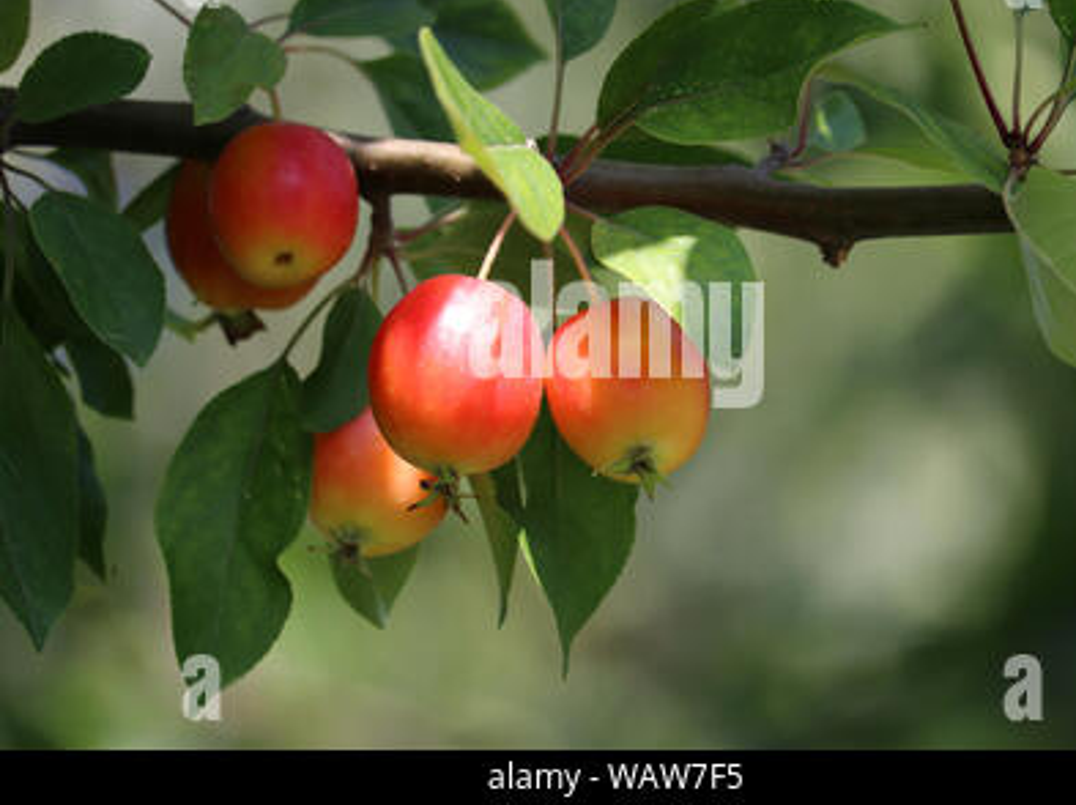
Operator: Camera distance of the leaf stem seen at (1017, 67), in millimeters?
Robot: Depth: 405 mm.
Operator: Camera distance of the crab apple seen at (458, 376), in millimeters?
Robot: Depth: 353 mm.
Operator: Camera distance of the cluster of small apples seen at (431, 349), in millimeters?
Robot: Depth: 354 mm.
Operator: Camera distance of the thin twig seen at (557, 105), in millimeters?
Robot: Depth: 404 mm.
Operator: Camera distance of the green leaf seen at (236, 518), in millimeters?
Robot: Depth: 402 mm.
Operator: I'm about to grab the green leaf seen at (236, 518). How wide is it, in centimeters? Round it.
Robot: Maybe 3 cm.
